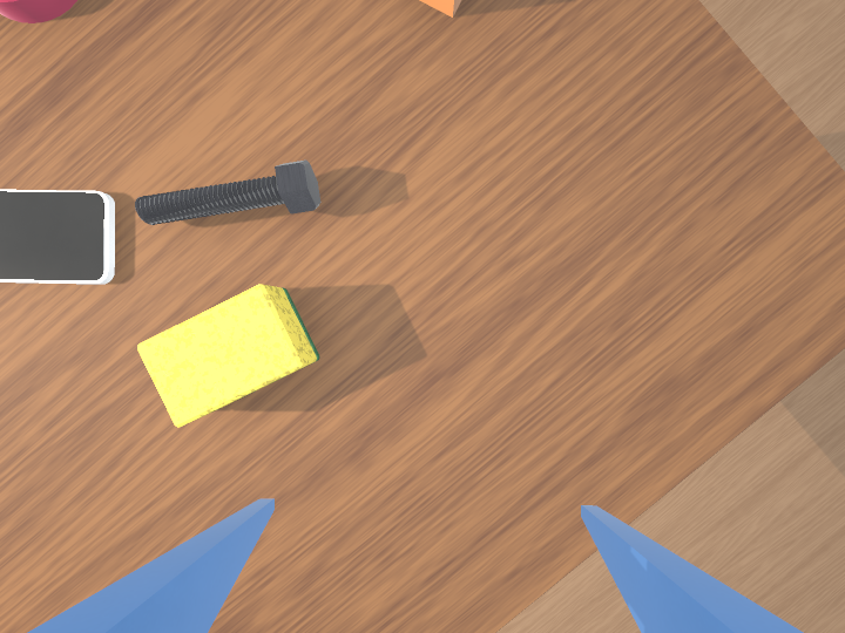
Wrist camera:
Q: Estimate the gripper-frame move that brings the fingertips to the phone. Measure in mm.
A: 274 mm left, 111 mm up and 143 mm forward
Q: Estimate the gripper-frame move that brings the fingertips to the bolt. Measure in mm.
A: 131 mm left, 135 mm up and 129 mm forward
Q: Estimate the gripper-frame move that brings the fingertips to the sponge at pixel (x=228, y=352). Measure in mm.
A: 129 mm left, 31 mm up and 111 mm forward
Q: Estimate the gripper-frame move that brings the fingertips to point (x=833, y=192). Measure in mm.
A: 298 mm right, 143 mm up and 154 mm forward
